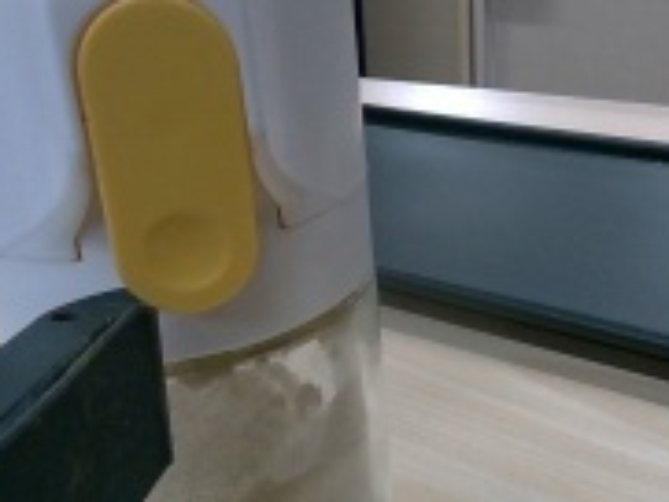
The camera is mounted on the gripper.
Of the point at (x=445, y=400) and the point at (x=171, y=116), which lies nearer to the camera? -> Of the point at (x=445, y=400) and the point at (x=171, y=116), the shallower in depth is the point at (x=171, y=116).
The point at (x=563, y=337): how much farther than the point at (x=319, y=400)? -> Along the optical axis, the point at (x=563, y=337) is offset behind the point at (x=319, y=400) by 13.6 cm.
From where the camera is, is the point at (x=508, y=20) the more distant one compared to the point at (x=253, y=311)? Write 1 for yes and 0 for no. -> 1
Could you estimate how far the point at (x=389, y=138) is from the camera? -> The range from the camera to the point at (x=389, y=138) is 47.3 cm.
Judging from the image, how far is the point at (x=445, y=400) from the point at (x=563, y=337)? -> Between the point at (x=445, y=400) and the point at (x=563, y=337), the distance is 5.5 cm.
